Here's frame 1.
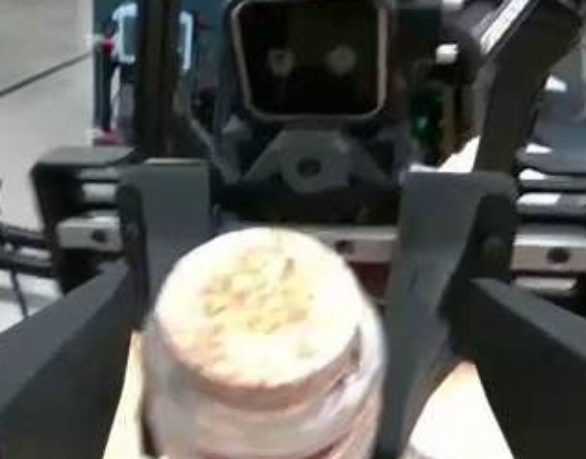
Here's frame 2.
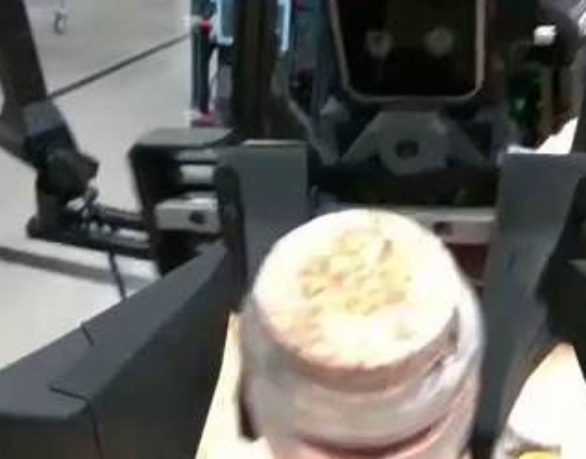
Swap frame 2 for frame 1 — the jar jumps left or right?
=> Left.
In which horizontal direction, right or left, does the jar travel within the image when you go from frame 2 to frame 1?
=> Left.
